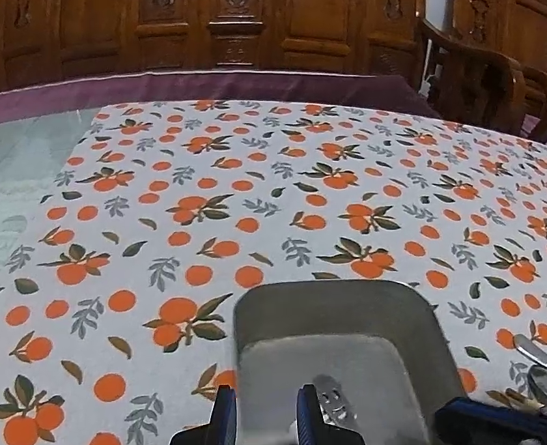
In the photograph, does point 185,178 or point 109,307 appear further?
point 185,178

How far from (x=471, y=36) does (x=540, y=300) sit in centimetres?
120.7

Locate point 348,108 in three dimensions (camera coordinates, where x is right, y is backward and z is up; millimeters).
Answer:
(121, -634, 190)

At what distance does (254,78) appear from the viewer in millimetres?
1071

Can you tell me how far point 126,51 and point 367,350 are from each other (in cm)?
118.9

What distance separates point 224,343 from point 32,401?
139 mm

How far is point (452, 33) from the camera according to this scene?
3.877 ft

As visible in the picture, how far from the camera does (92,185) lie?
1.337ft

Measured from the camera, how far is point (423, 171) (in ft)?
1.602

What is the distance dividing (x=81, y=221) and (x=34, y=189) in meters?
0.107

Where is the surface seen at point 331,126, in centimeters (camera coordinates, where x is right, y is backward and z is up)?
(8.2, -56.6, 14.0)

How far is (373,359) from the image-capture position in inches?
10.02

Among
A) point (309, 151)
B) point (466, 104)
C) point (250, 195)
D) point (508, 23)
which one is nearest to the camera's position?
point (250, 195)

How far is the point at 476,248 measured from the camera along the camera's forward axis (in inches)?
14.64

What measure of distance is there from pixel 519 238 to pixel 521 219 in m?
0.047

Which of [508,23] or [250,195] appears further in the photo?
[508,23]

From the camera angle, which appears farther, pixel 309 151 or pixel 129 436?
pixel 309 151

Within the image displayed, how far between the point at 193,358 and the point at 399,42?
4.063 feet

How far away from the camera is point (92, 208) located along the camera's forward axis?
0.373m

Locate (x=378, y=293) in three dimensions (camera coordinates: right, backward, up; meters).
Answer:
(0.067, -0.246, -0.044)

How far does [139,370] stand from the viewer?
0.237 metres

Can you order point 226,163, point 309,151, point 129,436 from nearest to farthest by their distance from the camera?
point 129,436 → point 226,163 → point 309,151

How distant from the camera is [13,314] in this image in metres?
0.261
